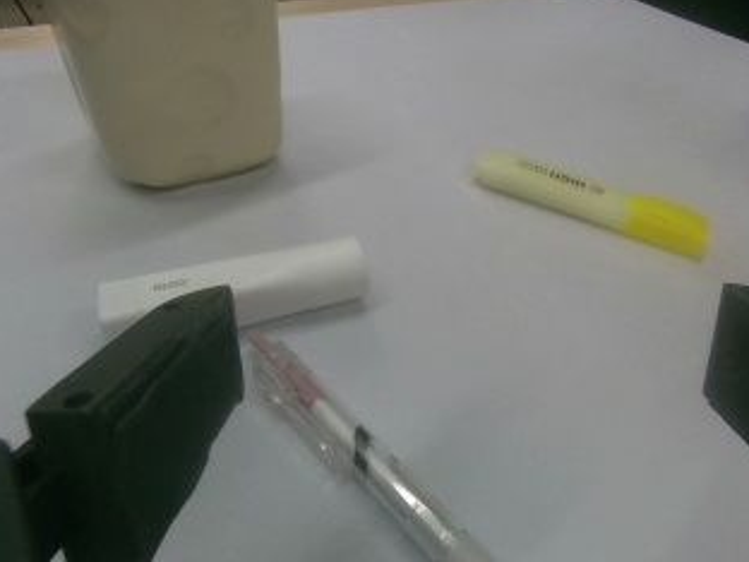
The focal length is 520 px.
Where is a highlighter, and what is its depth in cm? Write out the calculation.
Position in the image: (649, 219)
Opposite edges: (478, 160), (707, 238)
Apparent size = sqrt((707 - 478)^2 + (238 - 160)^2) = 242 px
Real size ≈ 11.9 cm
Depth = focal length * real size / apparent size = 520 * 11.9 / 242 = 25.6 cm
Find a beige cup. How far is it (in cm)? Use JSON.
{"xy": [169, 46], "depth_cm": 20.5}
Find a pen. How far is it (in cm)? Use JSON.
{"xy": [342, 440], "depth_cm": 16.1}
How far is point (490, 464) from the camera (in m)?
0.17
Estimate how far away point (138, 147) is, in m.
0.23
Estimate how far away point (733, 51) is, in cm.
50.8
